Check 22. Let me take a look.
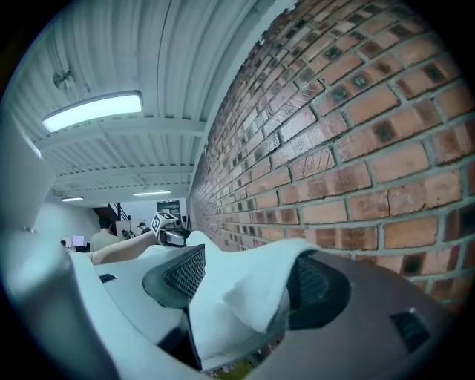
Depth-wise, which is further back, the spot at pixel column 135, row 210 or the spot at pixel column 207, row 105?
the spot at pixel column 135, row 210
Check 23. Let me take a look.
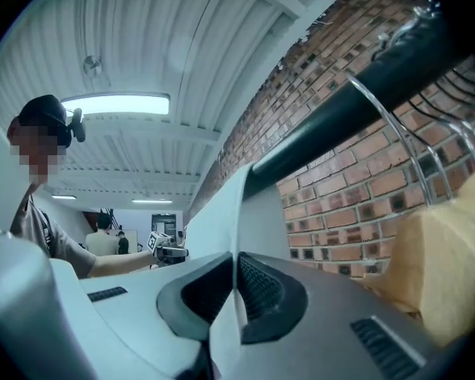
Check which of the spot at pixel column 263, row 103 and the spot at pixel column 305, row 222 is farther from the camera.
the spot at pixel column 263, row 103
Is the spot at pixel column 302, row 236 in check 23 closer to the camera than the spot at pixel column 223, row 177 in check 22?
yes
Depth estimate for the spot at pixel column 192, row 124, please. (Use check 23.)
1547 mm
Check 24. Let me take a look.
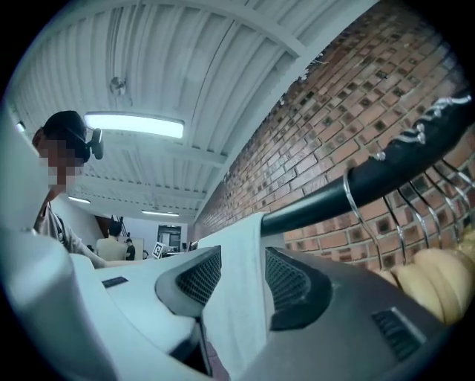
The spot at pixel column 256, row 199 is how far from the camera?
839 mm
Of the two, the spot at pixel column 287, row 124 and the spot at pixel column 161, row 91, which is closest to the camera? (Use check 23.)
the spot at pixel column 287, row 124
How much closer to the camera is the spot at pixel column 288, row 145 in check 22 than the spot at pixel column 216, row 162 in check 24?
1443 mm
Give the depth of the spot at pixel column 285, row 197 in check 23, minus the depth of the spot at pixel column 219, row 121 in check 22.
-215 mm
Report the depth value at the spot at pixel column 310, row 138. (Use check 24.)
483 mm
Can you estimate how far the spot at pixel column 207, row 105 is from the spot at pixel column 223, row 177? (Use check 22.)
1087 mm
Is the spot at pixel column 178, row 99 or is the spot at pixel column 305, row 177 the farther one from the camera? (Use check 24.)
the spot at pixel column 178, row 99
